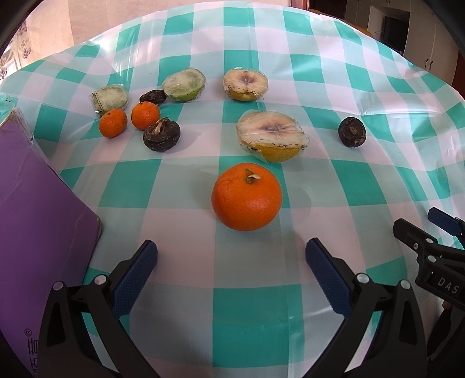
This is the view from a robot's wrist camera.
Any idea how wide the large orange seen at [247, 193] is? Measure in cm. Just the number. 4.3
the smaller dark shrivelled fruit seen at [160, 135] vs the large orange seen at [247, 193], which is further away smaller dark shrivelled fruit
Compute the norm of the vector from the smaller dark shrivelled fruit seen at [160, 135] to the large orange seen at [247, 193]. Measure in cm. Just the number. 11.1
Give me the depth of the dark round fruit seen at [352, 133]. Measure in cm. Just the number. 16.7
